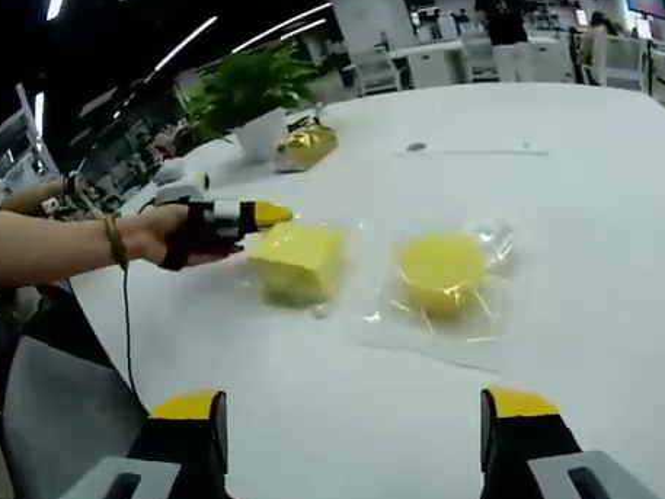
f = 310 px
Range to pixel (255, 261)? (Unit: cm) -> 35.2 cm.
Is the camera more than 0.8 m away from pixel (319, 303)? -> Nope.
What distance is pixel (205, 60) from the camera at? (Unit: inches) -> 176.8 in.
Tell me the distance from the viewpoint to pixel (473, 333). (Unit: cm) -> 23.1 cm.
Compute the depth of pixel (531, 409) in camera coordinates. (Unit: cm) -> 7.6 cm.
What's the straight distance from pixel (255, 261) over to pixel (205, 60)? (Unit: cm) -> 584.5 cm.
